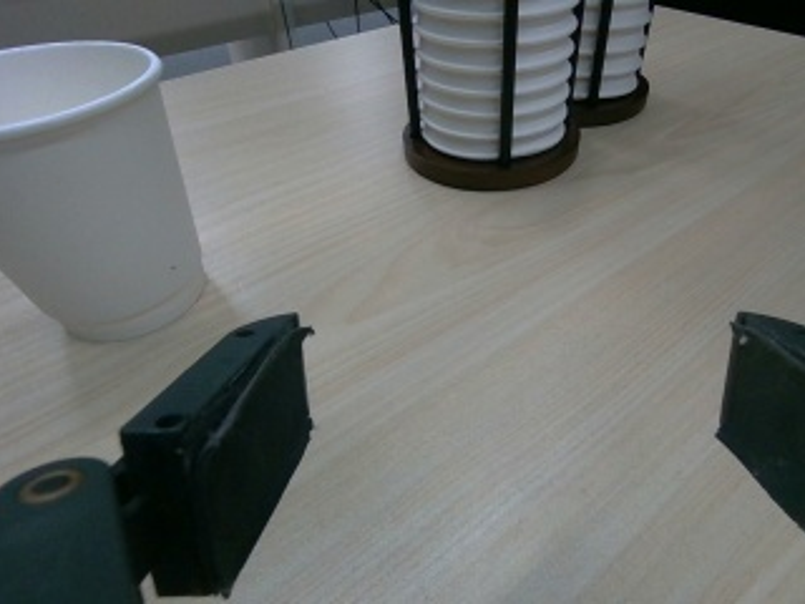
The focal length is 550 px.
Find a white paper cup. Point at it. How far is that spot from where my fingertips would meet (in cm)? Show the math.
Where the fingertips would meet: pixel (518, 338), depth ≈ 11.4 cm
White paper cup: pixel (64, 197), depth ≈ 17.1 cm
Forward = object depth - fingertip depth = 17.1 - 11.4 = 5.7 cm
Right of the fingertips ≈ -13.9 cm
Down from the fingertips ≈ -4.1 cm
Straight-line distance = √(forward² + right² + down²) = √(5.7² + (-13.9)² + (-4.1)²) = 15.6 cm
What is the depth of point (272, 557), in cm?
15.4
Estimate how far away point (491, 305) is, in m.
0.233
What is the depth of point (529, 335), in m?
0.219
